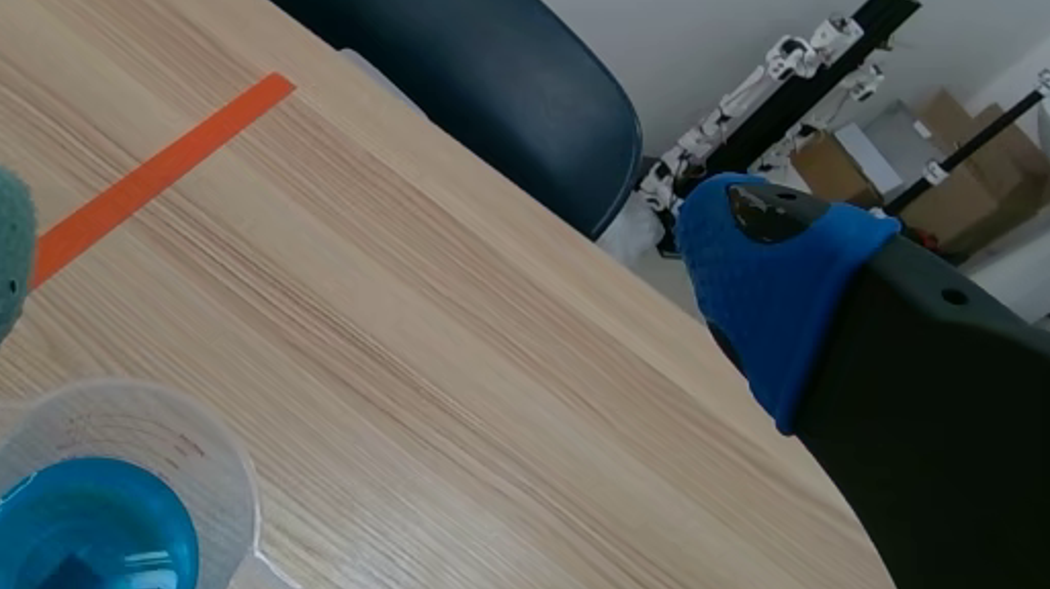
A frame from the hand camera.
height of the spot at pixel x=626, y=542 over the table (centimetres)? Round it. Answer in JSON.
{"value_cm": 0}
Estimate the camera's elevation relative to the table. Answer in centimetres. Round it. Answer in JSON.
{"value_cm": 35}
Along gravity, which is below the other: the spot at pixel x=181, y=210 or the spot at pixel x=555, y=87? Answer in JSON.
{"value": "spot at pixel x=181, y=210"}
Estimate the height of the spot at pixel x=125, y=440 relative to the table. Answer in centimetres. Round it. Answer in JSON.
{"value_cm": 5}
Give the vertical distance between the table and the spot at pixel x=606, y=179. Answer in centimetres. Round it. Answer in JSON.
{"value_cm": 3}
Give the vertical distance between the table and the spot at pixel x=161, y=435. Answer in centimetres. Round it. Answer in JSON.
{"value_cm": 6}
